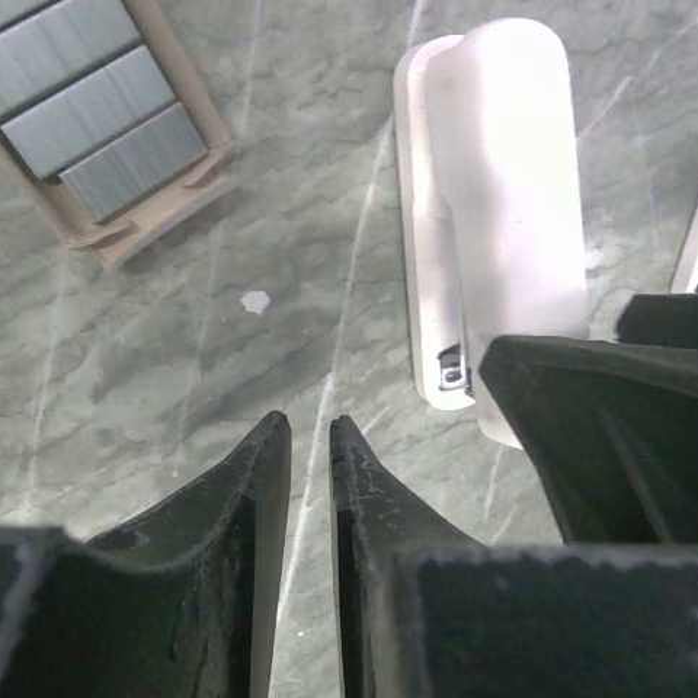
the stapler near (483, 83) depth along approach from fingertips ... 5.4 cm.
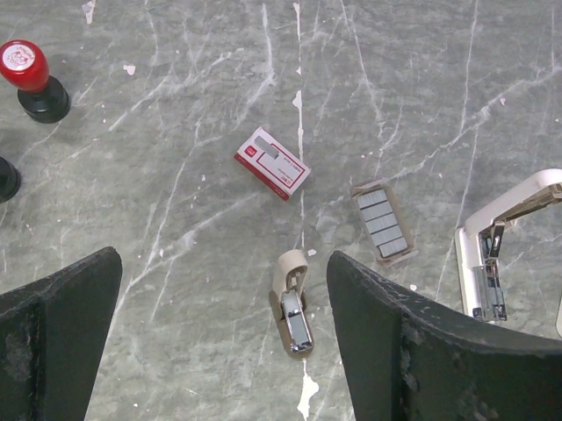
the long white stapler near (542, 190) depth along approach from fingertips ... 13.2 cm.
